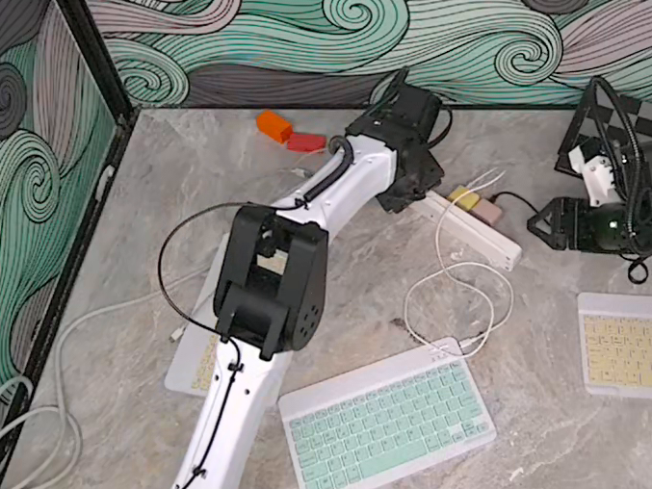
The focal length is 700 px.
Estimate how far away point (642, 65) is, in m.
1.221
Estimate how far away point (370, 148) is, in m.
0.794
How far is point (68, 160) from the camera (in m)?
1.113
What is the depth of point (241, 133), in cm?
120.9
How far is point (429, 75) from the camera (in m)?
1.211
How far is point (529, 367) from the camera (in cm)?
92.8
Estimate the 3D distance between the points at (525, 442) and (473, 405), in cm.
7.8
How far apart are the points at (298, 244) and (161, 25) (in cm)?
68.6
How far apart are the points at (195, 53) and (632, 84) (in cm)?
76.2
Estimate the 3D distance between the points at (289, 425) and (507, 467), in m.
0.275
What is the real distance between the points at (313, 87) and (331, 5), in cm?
16.8
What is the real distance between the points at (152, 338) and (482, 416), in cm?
45.9
